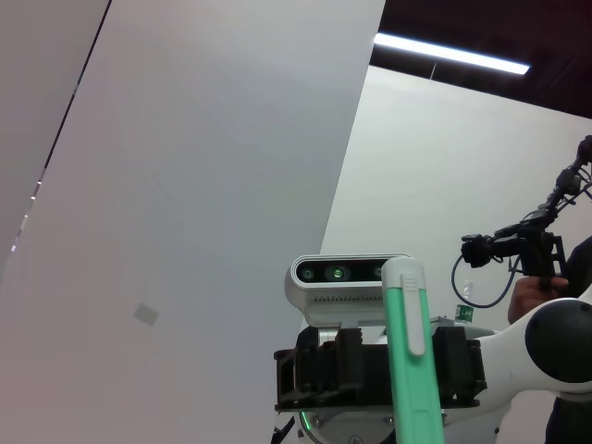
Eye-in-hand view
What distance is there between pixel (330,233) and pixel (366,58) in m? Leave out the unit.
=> 1.93
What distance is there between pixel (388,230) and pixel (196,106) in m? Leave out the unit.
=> 2.10
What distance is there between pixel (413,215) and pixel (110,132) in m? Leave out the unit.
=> 2.24
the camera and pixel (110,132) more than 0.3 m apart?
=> Yes.
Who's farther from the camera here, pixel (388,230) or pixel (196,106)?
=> pixel (388,230)
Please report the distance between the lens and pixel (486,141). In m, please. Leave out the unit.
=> 3.04
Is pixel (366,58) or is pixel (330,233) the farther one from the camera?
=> pixel (330,233)
